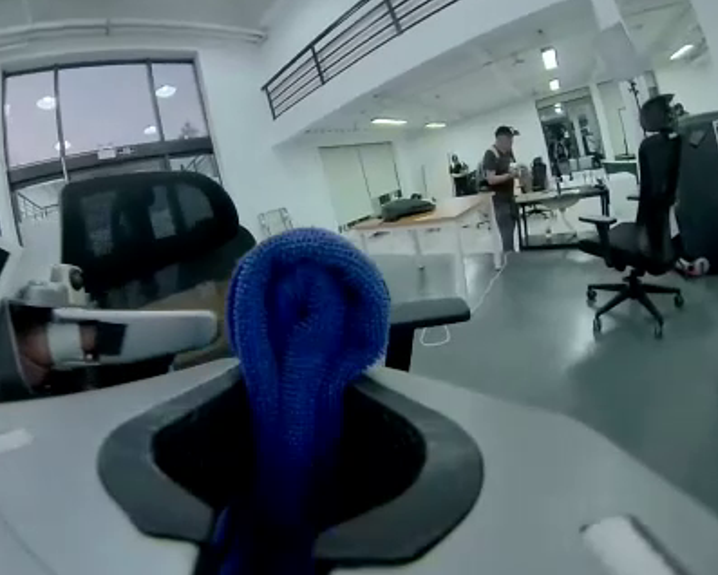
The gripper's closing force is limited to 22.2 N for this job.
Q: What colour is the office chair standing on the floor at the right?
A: Black
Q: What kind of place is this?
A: A large indoor office or workshop
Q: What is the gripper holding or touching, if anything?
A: A blue knitted or woven item
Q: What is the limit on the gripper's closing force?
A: 22.2 N
Q: Would the spot at (221, 76) be farther from the viewpoint than the armrest @ (434, 311)?
A: yes
Q: Between the spot at (400, 60) and the armrest @ (434, 311), what's the distance?
A: approximately 3.57 meters
Q: What's the depth of the spot at (402, 264) in this frame?
A: approximately 3.70 meters
